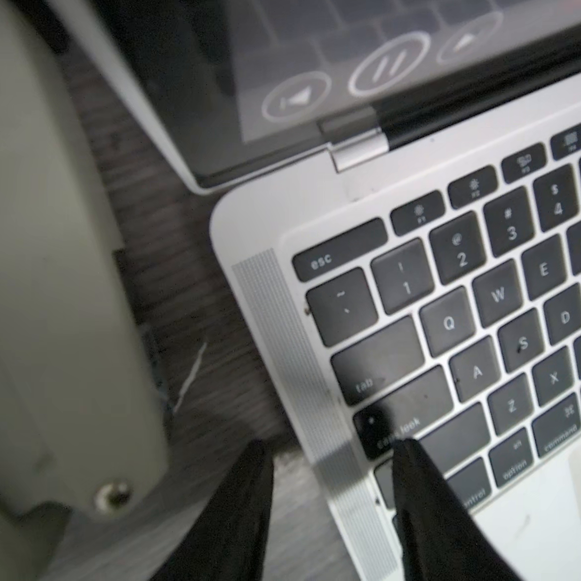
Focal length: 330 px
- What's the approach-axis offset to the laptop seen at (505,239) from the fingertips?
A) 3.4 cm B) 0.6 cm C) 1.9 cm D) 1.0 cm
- A
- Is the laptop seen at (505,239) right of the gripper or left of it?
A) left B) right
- B
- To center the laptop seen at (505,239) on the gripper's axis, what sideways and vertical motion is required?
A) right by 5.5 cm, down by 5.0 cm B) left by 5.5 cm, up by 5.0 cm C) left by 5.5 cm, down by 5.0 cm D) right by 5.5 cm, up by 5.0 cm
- D
